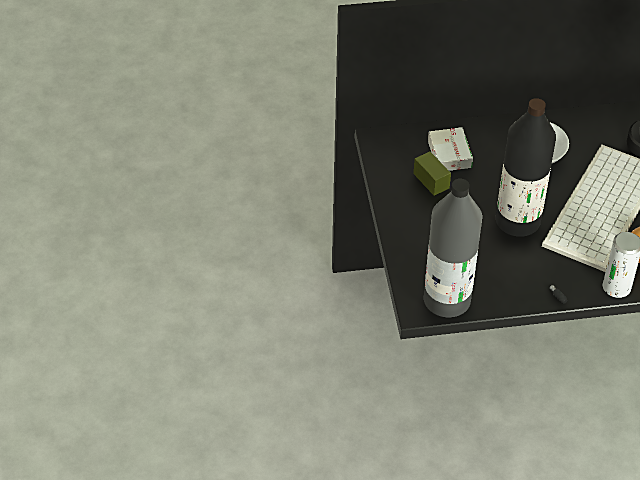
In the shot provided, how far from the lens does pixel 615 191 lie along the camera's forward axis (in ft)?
9.63

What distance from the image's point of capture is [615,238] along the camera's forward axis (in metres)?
2.70

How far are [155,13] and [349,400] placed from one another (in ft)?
4.74

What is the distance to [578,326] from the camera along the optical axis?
11.731 ft

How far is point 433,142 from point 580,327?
80.3 centimetres

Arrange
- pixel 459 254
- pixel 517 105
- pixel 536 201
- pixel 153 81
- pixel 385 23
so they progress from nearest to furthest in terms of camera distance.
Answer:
pixel 459 254, pixel 536 201, pixel 385 23, pixel 517 105, pixel 153 81

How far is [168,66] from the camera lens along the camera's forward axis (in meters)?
4.16

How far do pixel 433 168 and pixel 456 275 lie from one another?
1.124 feet

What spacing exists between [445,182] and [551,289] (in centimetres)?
31.6

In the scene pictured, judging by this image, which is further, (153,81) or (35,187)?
(153,81)

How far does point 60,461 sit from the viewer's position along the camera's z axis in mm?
3317

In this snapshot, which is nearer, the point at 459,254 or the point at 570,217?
the point at 459,254

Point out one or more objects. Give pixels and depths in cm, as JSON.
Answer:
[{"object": "box", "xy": [451, 148], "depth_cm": 299.3}, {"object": "bottle", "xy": [526, 172], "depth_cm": 274.5}]

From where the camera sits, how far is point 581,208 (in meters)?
2.91

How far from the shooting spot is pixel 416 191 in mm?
2954

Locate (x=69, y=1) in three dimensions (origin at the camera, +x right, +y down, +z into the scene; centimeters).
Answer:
(-72.5, -69.1, 433.0)

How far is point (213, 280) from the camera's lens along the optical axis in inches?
144.01

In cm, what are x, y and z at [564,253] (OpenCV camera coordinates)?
(46.5, 2.6, 284.3)
